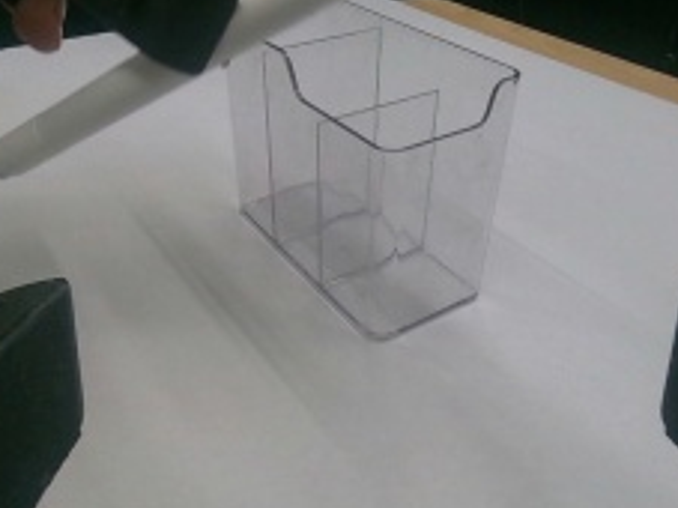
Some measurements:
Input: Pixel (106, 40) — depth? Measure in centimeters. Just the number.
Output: 58.0
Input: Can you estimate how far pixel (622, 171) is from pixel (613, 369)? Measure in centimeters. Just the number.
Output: 17.2
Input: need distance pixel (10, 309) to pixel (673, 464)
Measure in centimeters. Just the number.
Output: 22.2
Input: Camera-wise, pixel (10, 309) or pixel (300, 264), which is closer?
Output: pixel (10, 309)
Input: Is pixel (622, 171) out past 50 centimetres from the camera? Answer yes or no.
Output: No.
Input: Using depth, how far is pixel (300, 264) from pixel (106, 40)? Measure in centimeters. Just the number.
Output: 39.5
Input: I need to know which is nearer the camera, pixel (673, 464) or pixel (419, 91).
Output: pixel (673, 464)
